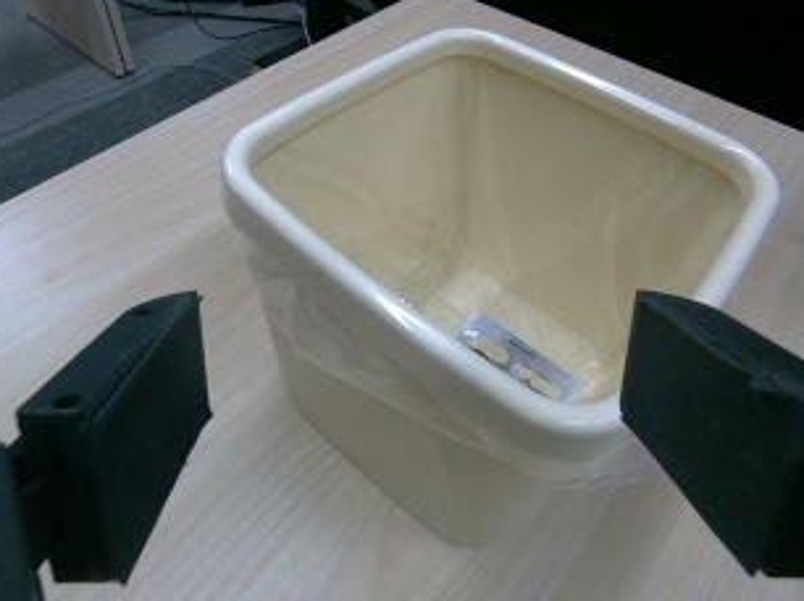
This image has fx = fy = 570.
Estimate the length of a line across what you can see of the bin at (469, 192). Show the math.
Physical size ≈ 20.2 cm
Edge pixels: (362, 469), (557, 62)
Size in pixels = √((557 − 362)² + (469 − 62)²) = 451 px
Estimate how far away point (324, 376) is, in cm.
23.3
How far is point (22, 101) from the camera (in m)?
1.536
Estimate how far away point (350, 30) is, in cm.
55.2
